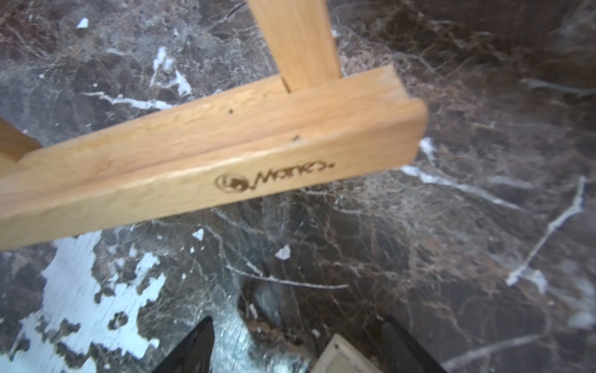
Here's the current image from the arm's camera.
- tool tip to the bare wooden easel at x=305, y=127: 7.6 centimeters.
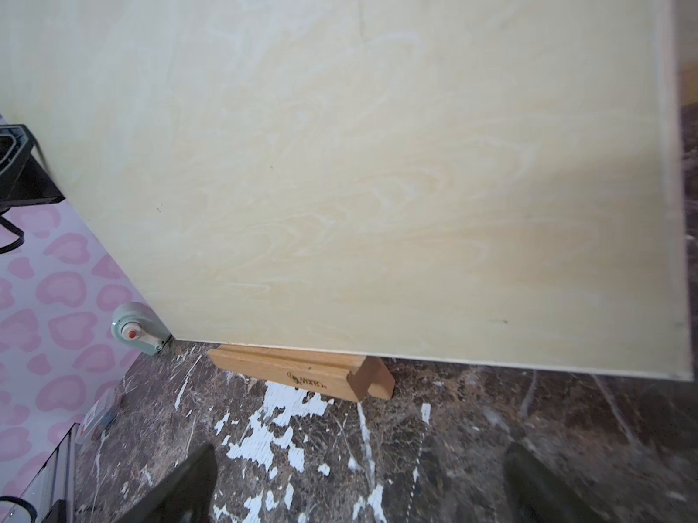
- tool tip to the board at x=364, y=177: 8.5 centimeters.
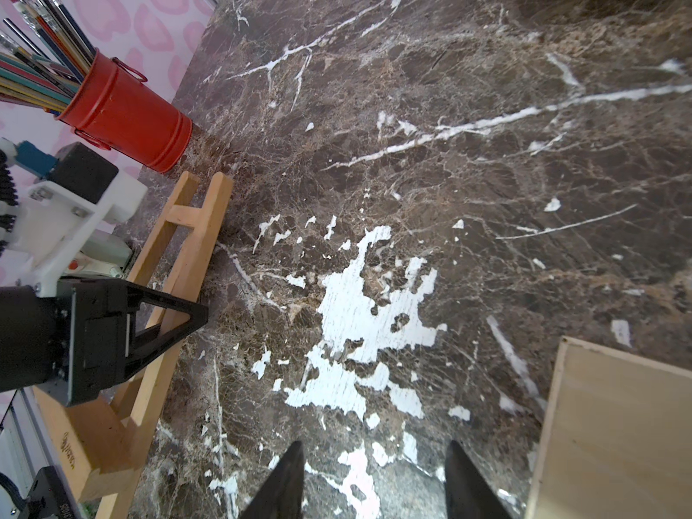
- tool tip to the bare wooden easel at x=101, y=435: 22.7 centimeters.
